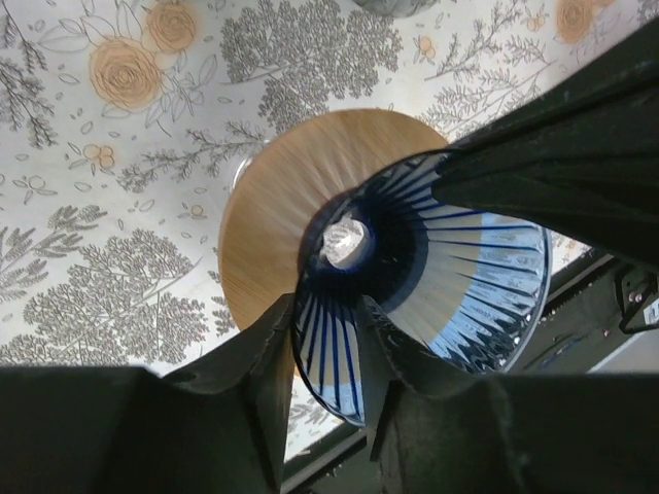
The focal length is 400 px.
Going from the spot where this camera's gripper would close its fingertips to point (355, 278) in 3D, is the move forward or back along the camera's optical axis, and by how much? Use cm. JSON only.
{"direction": "forward", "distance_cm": 4.3}

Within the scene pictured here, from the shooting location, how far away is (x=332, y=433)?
38.1 cm

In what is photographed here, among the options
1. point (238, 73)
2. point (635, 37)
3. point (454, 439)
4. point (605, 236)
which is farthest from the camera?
point (238, 73)

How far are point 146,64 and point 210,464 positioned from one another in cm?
25.5

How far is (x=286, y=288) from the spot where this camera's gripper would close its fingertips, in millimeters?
20

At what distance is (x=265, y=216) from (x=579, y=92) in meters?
0.10

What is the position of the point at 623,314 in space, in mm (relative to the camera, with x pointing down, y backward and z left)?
(77, -483, -356)

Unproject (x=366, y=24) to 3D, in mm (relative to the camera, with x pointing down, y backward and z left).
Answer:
(-162, -285, -25)

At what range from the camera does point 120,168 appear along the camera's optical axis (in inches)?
10.06

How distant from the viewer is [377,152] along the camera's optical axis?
0.521 ft

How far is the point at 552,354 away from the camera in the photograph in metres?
0.46

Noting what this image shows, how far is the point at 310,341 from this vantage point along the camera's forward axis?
0.14m

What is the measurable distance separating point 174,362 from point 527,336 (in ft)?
0.83

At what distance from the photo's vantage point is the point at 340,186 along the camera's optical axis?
6.18 inches

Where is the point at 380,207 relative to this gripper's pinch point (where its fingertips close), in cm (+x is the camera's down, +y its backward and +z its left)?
(-3.8, -2.2, -2.3)

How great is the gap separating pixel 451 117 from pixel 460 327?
224 mm

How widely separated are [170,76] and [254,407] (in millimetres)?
236

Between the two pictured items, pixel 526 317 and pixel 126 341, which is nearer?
pixel 526 317

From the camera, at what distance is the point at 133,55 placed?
0.791ft

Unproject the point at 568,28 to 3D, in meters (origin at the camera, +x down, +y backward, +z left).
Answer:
(-0.195, -0.348, -0.209)

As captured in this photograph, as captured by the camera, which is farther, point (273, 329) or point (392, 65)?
point (392, 65)

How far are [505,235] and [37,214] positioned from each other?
0.27 m

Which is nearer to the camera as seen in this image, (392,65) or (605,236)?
(605,236)

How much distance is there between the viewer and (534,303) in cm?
14.7

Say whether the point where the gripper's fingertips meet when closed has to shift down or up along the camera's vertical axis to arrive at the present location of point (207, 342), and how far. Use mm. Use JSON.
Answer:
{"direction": "down", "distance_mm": 51}

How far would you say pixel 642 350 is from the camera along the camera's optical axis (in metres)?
0.53

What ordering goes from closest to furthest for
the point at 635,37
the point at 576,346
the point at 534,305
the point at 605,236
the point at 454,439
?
the point at 454,439
the point at 635,37
the point at 605,236
the point at 534,305
the point at 576,346
